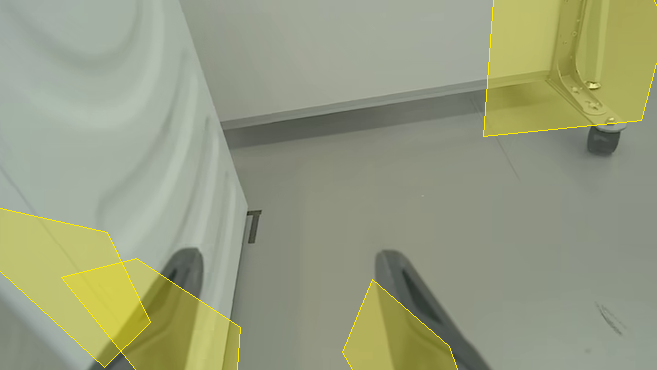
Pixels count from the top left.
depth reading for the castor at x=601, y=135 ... 724 millimetres
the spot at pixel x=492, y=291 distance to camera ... 561 millimetres
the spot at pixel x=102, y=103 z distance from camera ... 320 millimetres
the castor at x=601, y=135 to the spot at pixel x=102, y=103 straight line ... 702 millimetres
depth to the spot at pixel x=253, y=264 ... 646 millimetres
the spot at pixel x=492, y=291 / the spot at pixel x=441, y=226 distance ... 130 millimetres
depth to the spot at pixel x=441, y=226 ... 664 millimetres
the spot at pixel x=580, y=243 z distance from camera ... 606 millimetres
